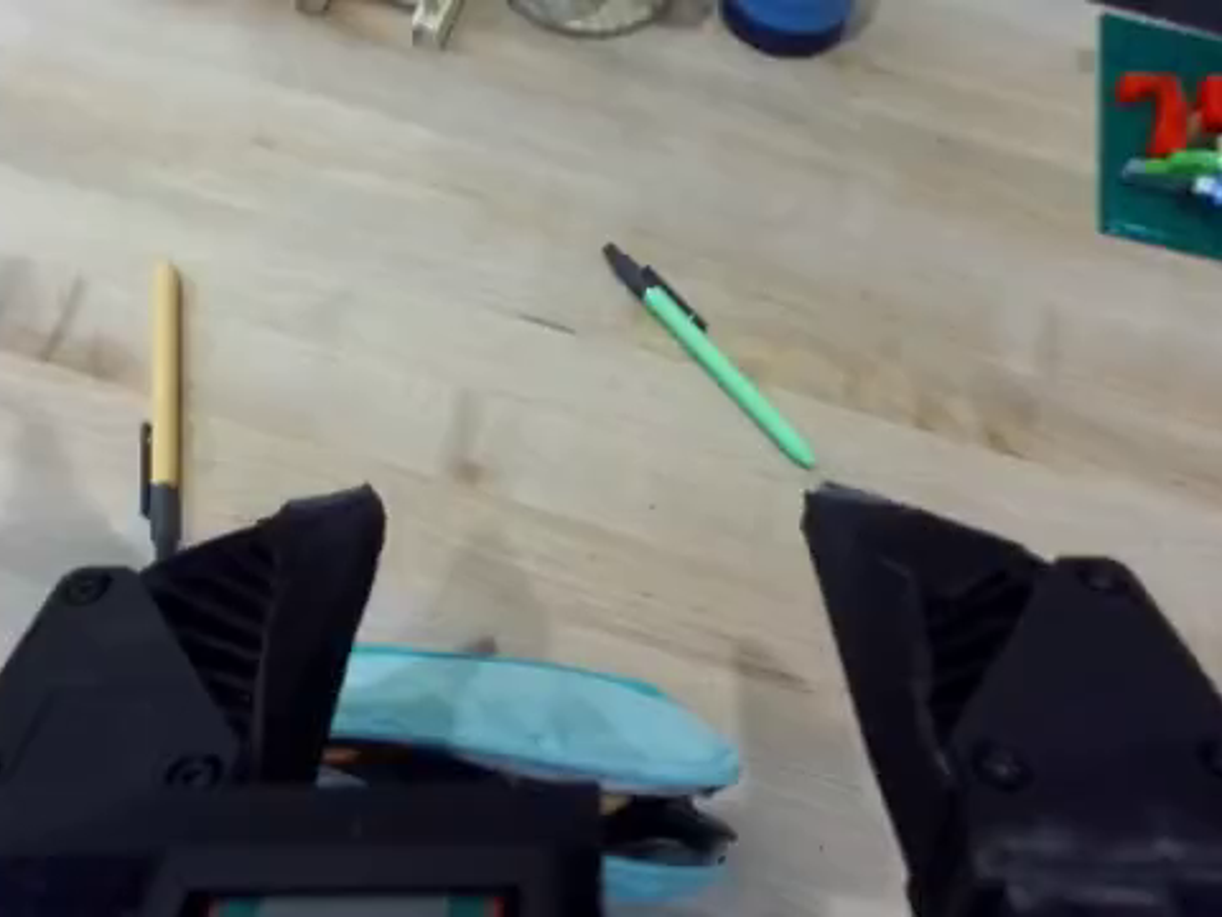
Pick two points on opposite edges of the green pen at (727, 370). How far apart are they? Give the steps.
Actual size ≈ 14.6 cm
Edge pixels: (609, 244), (814, 464)
Size in pixels = √((814 − 609)² + (464 − 244)²) = 301 px
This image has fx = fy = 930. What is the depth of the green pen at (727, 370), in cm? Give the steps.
Depth = focal length × actual size / size in pixels = 930 × 14.6 / 301 = 45.1 cm
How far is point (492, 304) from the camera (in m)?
0.448
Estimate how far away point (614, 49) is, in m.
0.515
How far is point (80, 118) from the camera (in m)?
0.469
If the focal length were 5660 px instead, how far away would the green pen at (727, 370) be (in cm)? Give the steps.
Depth = focal length × actual size / size in pixels = 5660 × 14.6 / 301 = 274.5 cm
